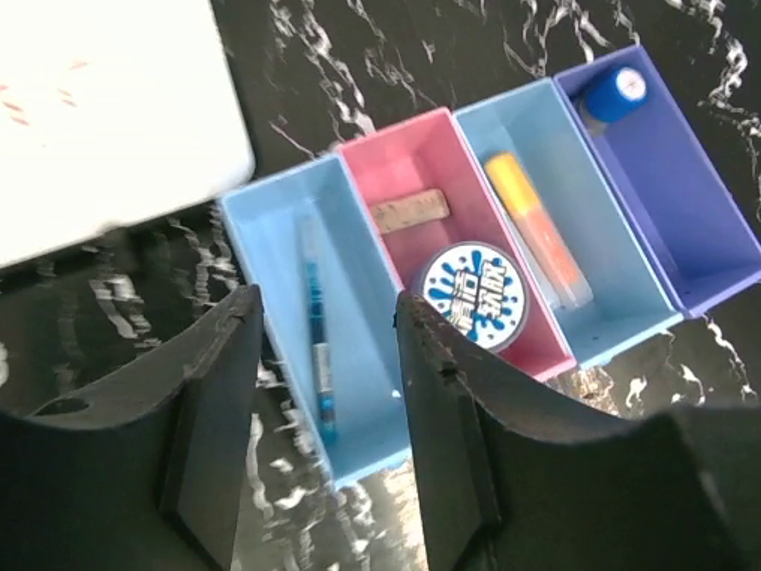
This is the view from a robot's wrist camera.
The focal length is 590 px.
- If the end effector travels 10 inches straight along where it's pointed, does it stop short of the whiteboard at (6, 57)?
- no
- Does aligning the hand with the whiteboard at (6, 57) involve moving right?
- no
